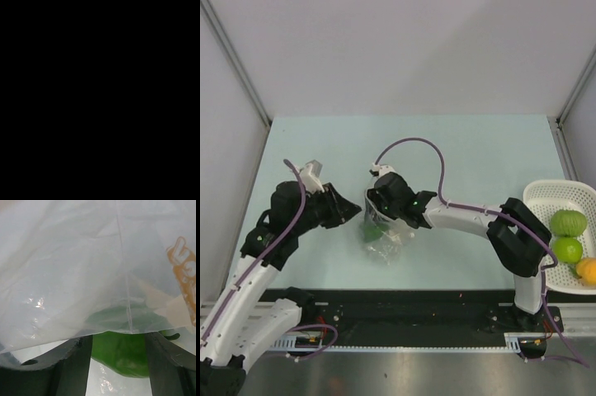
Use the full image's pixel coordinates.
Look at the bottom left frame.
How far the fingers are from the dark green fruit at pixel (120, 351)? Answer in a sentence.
The gap from the gripper tips to the dark green fruit at pixel (120, 351) is around 2.6 cm.
